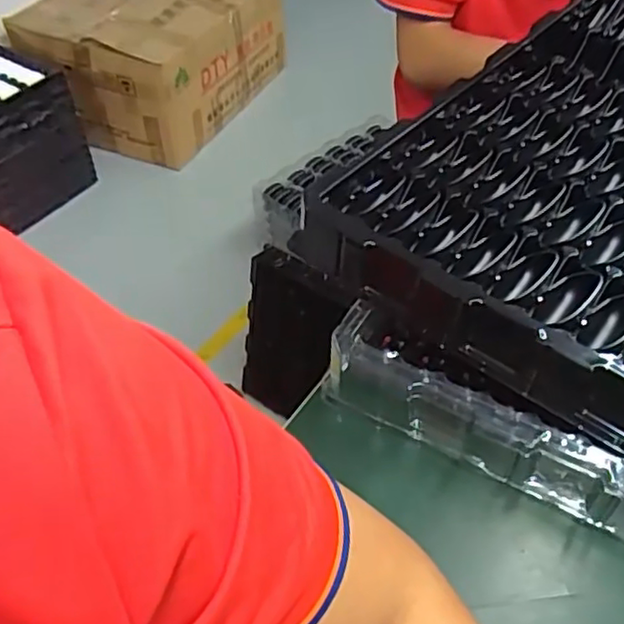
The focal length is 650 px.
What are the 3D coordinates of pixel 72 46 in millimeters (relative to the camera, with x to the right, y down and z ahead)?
(-607, -679, 1825)

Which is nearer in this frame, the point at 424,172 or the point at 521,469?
the point at 521,469

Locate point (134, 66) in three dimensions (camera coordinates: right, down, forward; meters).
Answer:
(-0.433, -0.609, 1.751)

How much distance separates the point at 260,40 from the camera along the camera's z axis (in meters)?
2.04

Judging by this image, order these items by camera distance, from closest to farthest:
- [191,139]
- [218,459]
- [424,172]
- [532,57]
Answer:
[218,459] → [424,172] → [532,57] → [191,139]

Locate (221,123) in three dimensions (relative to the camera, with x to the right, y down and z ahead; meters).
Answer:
(-0.253, -0.549, 2.022)

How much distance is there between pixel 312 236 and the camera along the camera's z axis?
18.10 inches

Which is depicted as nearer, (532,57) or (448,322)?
(448,322)

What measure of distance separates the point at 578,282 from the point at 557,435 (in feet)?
0.36

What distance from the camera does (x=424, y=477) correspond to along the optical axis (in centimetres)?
41.3

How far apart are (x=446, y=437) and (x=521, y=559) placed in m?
0.09

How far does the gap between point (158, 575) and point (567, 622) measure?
27.0 centimetres

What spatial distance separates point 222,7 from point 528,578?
1.89 metres

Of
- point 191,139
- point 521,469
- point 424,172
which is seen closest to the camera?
point 521,469

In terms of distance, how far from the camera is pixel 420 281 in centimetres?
40.6

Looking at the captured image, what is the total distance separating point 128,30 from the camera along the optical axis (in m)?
1.78

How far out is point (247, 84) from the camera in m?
2.06

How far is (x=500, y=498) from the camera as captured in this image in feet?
1.28

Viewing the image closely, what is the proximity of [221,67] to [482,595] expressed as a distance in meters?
1.80

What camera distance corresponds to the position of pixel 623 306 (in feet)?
1.32

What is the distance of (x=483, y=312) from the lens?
1.251 ft

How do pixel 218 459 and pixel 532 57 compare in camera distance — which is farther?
pixel 532 57

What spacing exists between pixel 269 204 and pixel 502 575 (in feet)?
4.29
